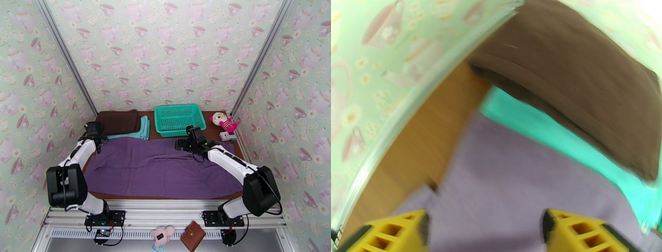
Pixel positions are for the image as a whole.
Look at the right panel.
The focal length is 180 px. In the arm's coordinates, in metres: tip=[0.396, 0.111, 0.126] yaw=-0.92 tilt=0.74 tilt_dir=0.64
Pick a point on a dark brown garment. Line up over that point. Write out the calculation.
Dark brown garment: at (579, 83)
Spot straight below the gripper: (489, 195)
Error right in the picture ≈ 0.110 m
Error up in the picture ≈ 0.128 m
Picture right, in the arm's axes = (cos(yaw), sin(yaw)) = (cos(-0.92), sin(-0.92)) = (0.606, -0.796)
Picture up, in the arm's axes = (-sin(yaw), cos(yaw)) = (0.796, 0.606)
Move = error right · picture right + error up · picture up = 0.110 · (0.606, -0.796) + 0.128 · (0.796, 0.606) = (0.169, -0.010) m
Target = tip + move = (0.396, 0.111) + (0.169, -0.010) = (0.565, 0.101) m
Length of the move = √(0.169² + (-0.010)²) = 0.169 m
Lined up before the move (within 0.02 m)? 0.169 ≥ 0.02, so no
